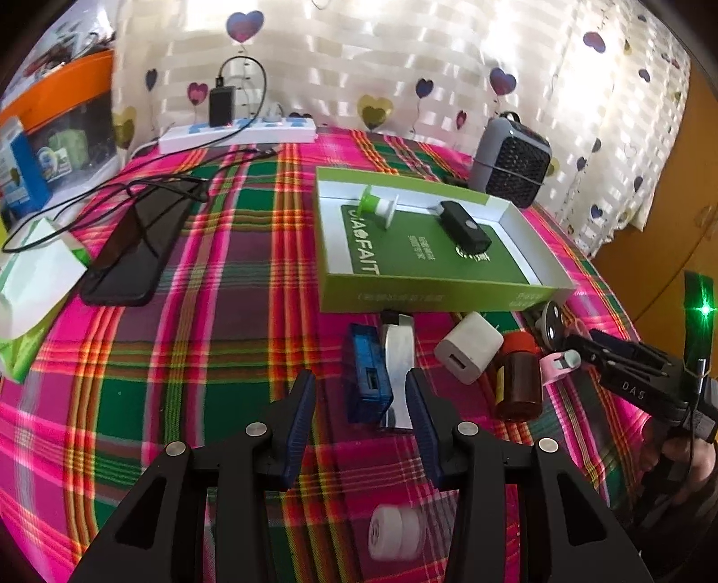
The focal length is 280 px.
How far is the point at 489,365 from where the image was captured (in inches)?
6.87

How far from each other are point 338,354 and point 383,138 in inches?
18.29

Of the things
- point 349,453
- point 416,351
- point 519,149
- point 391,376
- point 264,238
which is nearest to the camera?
point 349,453

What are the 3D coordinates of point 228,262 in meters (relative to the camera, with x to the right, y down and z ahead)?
(-0.097, -0.031, 0.187)

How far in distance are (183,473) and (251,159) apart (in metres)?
0.36

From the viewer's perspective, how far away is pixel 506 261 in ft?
0.86

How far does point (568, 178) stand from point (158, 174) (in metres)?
0.90

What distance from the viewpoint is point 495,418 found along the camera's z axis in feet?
0.49

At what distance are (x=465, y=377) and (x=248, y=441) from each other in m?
0.13

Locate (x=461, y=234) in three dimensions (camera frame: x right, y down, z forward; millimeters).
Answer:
(98, -67, 246)

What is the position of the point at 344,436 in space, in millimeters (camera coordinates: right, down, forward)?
(-7, 67, 130)

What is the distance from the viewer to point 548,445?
2.38 inches

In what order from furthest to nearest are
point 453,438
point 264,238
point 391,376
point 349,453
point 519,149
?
point 519,149 > point 264,238 > point 391,376 > point 349,453 > point 453,438

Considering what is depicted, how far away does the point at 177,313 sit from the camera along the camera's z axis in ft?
0.50

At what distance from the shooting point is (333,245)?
218 millimetres

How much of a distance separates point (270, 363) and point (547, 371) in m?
0.19

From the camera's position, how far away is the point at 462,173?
42.5 centimetres

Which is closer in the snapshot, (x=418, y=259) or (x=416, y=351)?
(x=416, y=351)

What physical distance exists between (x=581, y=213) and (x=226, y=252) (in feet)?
3.34

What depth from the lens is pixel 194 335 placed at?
146 millimetres

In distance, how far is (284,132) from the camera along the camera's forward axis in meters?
0.35

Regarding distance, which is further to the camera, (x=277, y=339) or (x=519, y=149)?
(x=519, y=149)

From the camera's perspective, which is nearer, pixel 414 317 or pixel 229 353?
pixel 229 353
